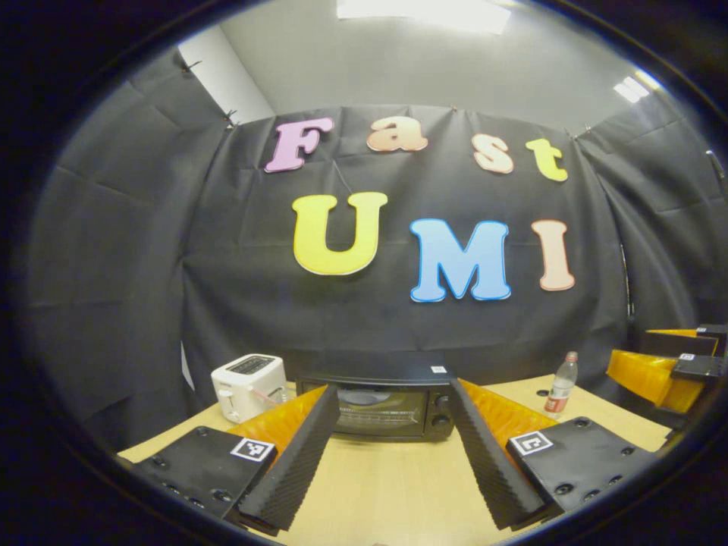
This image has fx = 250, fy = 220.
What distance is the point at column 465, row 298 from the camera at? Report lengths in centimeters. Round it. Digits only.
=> 77
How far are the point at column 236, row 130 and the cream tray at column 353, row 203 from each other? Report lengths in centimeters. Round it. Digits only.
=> Not visible.
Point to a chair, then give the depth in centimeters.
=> Not in frame.
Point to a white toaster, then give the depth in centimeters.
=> column 247, row 374, 50 cm
